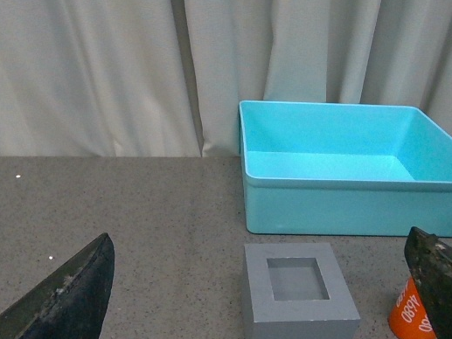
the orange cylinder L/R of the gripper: Right
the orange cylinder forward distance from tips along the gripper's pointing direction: 15 cm
